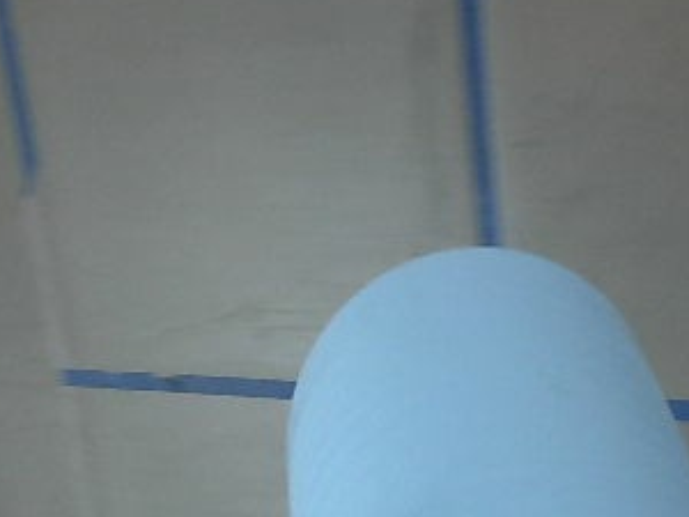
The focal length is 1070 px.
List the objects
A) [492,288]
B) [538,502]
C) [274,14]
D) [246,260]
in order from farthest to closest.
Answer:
[246,260] → [274,14] → [492,288] → [538,502]

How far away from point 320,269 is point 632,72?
174 mm

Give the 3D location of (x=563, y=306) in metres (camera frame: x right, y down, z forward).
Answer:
(0.035, 0.008, 0.168)

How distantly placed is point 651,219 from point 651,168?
22 millimetres

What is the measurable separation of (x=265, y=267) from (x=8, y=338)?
17.0cm

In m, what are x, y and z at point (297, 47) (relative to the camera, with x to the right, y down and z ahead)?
(-0.021, -0.095, 0.486)

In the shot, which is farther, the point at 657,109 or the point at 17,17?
the point at 17,17

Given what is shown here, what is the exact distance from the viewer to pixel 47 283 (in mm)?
582

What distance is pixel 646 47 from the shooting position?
0.42m

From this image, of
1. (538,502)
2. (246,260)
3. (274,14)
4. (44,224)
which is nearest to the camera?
(538,502)

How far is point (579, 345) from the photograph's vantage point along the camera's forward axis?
15.8cm

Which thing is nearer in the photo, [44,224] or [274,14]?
[274,14]

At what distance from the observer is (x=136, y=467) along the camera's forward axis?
1.937ft

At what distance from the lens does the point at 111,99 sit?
53.5 cm

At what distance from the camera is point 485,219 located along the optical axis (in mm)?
470

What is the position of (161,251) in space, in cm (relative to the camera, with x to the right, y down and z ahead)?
(-9.1, -0.3, 54.7)

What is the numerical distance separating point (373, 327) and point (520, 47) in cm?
29.7

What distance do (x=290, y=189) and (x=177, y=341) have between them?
108 mm

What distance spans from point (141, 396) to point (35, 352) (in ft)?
0.22

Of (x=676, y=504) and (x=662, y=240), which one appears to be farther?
(x=662, y=240)

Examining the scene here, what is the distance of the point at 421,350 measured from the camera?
0.522 feet

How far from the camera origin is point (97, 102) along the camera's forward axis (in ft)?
1.77

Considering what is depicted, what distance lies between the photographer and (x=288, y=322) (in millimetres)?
527
